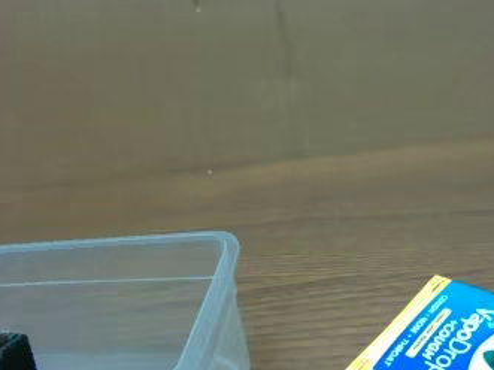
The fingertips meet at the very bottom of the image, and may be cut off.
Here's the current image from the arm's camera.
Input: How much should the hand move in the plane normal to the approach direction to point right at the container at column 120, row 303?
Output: Left by 9.6 centimeters and down by 14.5 centimeters.
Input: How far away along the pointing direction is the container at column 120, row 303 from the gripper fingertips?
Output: 19.9 centimeters.
